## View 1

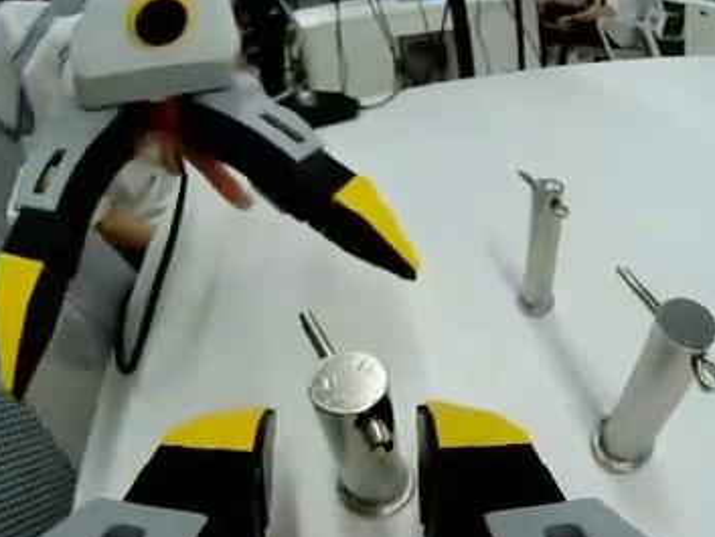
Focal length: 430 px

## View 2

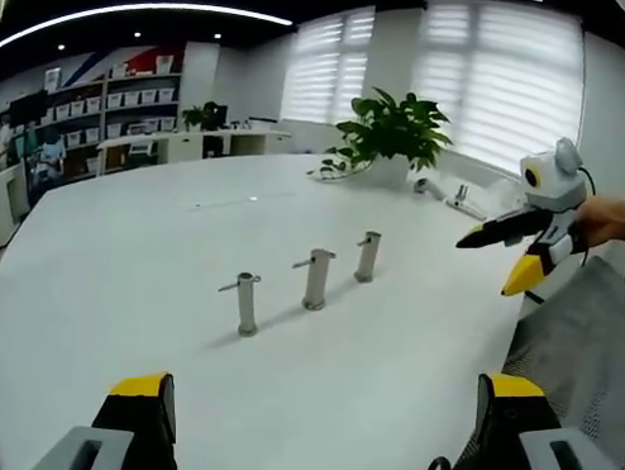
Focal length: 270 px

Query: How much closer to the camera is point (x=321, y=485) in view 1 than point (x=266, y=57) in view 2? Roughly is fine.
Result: 4159 millimeters
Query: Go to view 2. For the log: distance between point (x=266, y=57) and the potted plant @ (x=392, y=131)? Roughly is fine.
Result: 4785 millimeters
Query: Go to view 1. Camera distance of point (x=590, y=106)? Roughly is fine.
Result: 391 millimeters
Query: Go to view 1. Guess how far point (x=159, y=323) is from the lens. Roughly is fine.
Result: 224 millimeters
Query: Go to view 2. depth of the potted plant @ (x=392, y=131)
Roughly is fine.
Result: 823 millimeters
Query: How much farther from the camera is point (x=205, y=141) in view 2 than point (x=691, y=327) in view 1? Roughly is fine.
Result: 3514 millimeters
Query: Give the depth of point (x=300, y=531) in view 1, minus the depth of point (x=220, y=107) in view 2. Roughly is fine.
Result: -3261 millimeters
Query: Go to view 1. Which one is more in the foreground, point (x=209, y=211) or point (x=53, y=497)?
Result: point (x=53, y=497)
